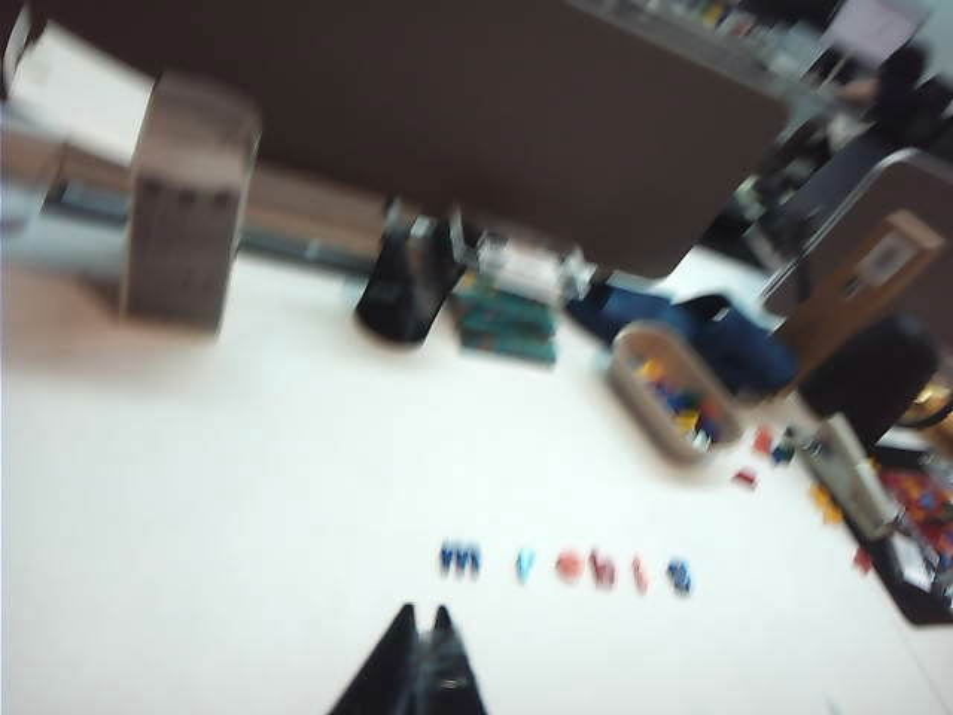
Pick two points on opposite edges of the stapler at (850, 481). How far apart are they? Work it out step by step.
Actual size ≈ 5.6 cm
Edges: (833, 492), (872, 468)
Apparent size = √((872 - 833)² + (492 - 468)²) = 46 px
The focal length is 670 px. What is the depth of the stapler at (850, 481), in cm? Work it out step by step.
Distance from the camera = focal length × actual size / apparent size = 670 × 5.6 / 46 = 81.6 cm
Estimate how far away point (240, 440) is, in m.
0.545
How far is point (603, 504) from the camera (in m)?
0.675
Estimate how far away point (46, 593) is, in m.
0.408
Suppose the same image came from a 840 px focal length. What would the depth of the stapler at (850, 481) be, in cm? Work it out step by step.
Distance from the camera = focal length × actual size / apparent size = 840 × 5.6 / 46 = 102.3 cm
